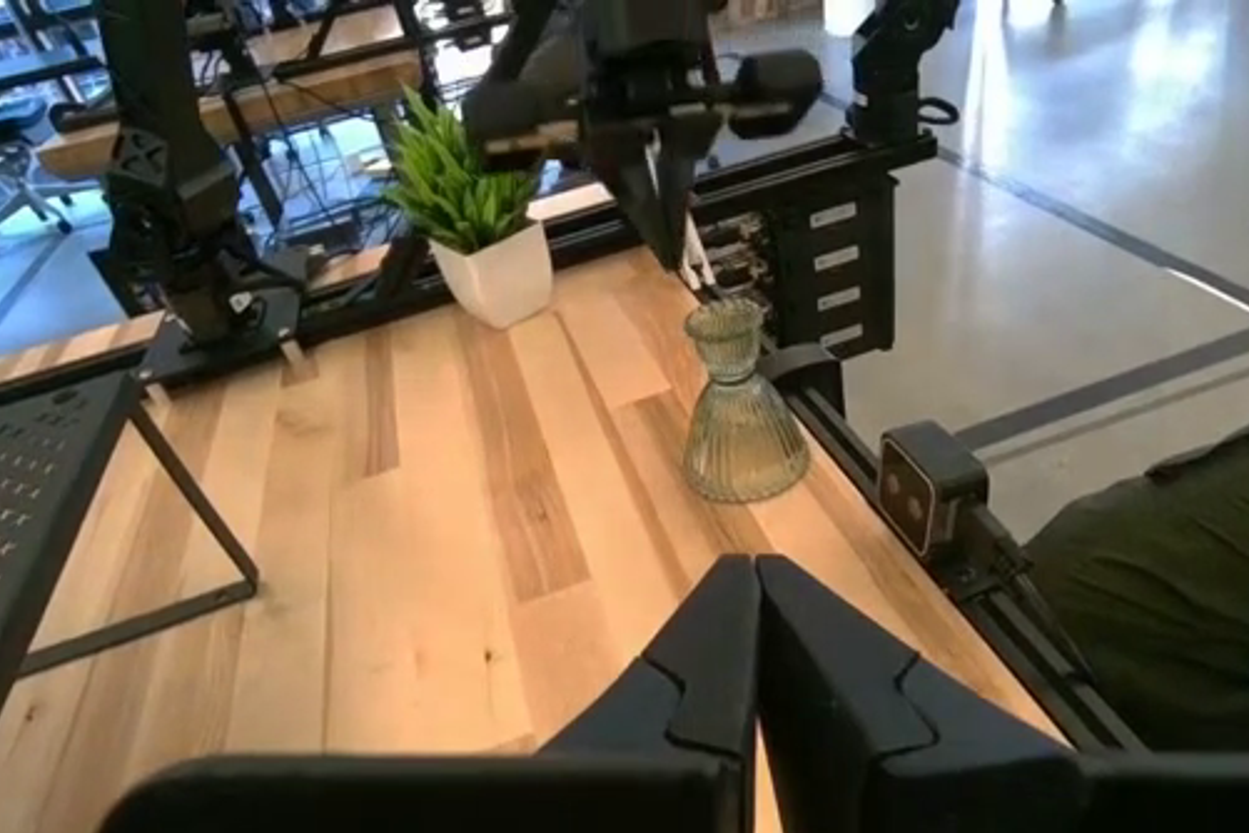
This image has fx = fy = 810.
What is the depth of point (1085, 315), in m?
2.36
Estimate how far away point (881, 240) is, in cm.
88.8
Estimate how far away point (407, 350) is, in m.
0.71
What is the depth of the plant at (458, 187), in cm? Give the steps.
Real span ≈ 11.6 cm
Opposite edges: (394, 142), (520, 231)
Apparent span = √((520 - 394)² + (231 - 142)²) = 154 px
Distance from the camera = focal length · real span / apparent span = 810 · 11.6 / 154 = 61.0 cm
